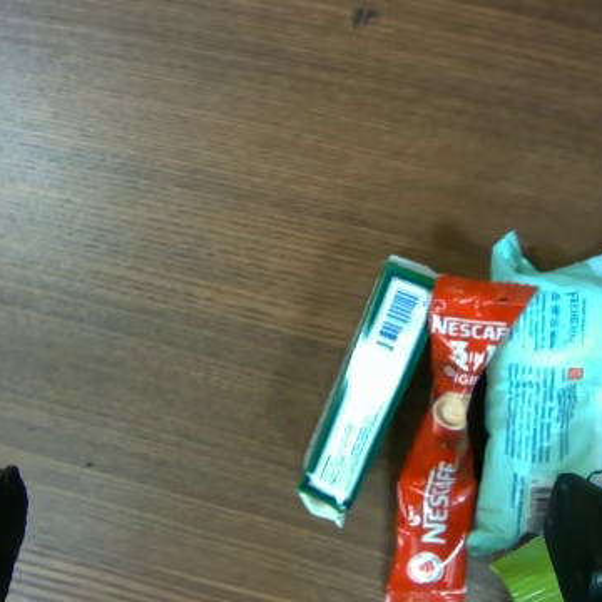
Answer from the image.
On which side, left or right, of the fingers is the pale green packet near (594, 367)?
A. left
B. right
B.
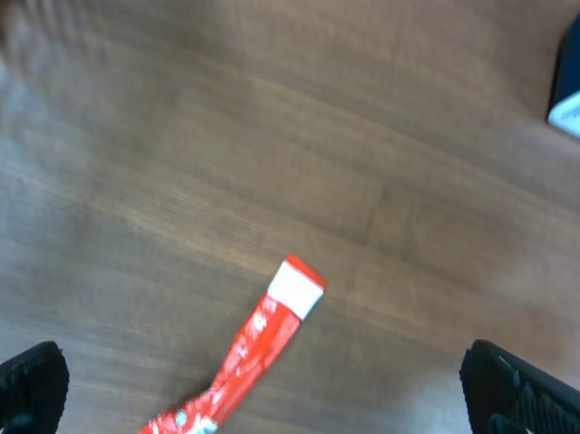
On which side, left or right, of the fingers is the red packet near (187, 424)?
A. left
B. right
A.
